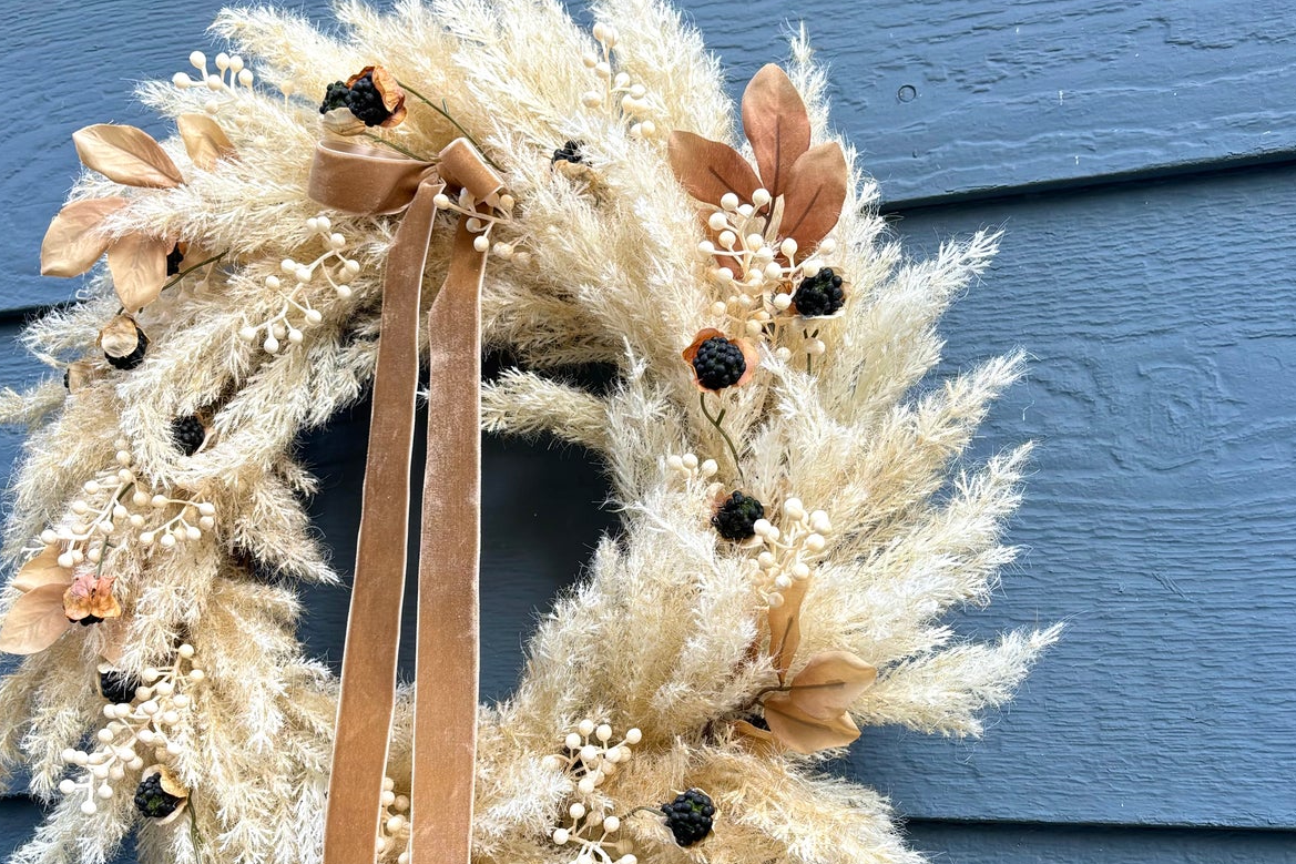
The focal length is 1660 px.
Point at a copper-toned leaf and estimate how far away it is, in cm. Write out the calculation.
Pixel: (774, 124)
Opposite edges: (771, 67), (781, 193)
Apparent size = √((781 - 771)² + (193 - 67)²) = 126 px
Actual size ≈ 4.5 cm
Distance = focal length × actual size / apparent size = 1660 × 4.5 / 126 = 59.3 cm
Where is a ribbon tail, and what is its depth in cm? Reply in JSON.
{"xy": [366, 744], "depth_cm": 61.1}
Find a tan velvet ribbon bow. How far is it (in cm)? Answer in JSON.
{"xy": [428, 705], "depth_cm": 60.1}
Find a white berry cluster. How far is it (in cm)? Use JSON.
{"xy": [601, 827], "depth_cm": 60.4}
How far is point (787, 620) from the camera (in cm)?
58.0
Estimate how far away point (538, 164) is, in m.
0.62
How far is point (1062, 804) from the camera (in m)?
0.62
